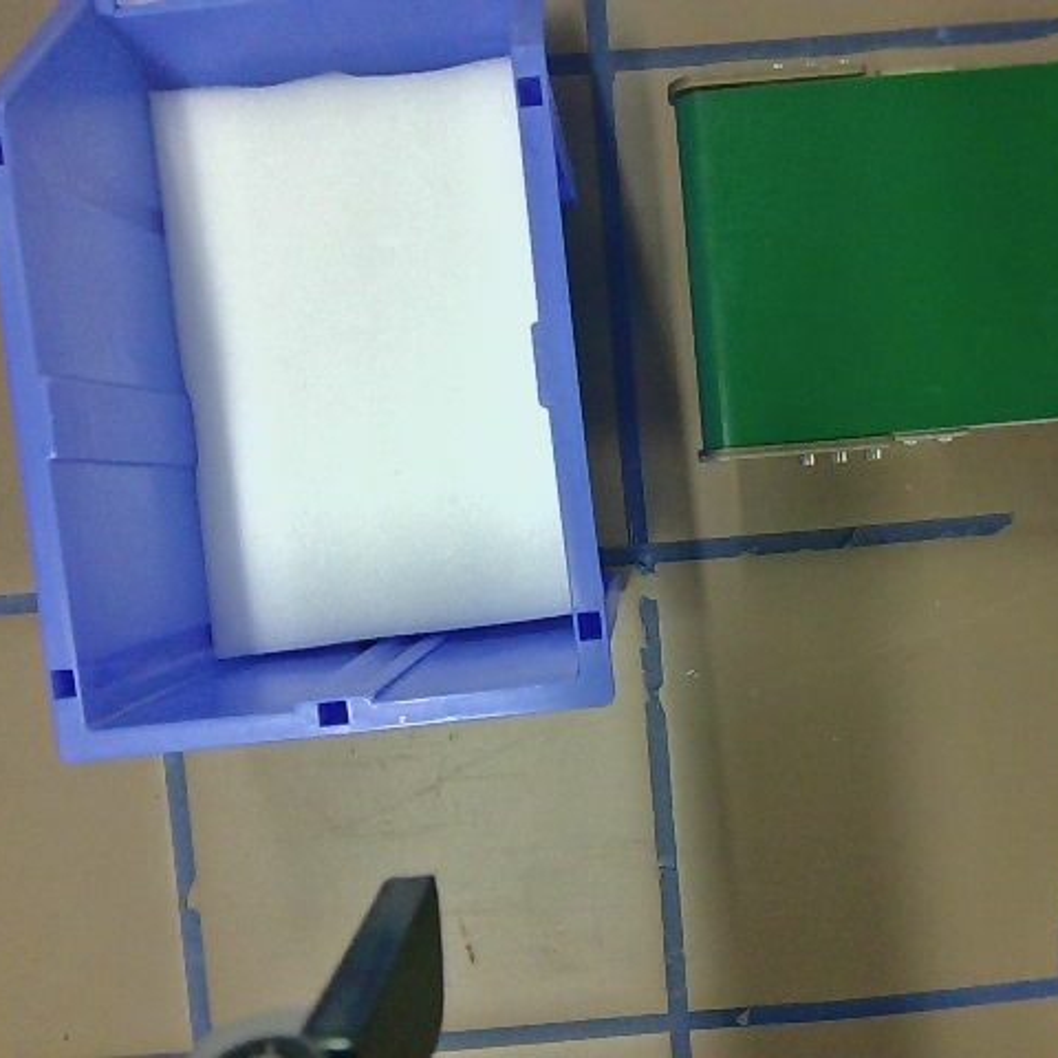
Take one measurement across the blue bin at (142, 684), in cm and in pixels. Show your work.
Actual size ≈ 20.0 cm
Opposite edges: (12, 387), (569, 329)
Size in the image = √((569 − 12)² + (387 − 329)²) = 560 px
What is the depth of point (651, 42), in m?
0.489
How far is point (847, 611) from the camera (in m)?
0.505
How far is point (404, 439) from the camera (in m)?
0.462
